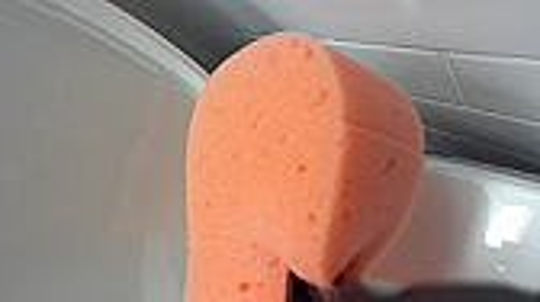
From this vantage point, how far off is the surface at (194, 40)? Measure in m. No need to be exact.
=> Approximately 0.49 meters
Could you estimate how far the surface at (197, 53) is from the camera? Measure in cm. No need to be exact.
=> Approximately 50 centimeters
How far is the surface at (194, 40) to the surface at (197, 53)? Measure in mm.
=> Approximately 22 millimeters
